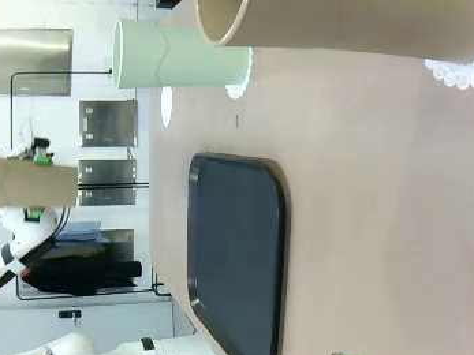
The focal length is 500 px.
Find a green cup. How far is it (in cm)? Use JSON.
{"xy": [156, 55], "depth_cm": 54.3}
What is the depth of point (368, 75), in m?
0.35
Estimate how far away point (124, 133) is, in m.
4.31
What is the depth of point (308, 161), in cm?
45.7
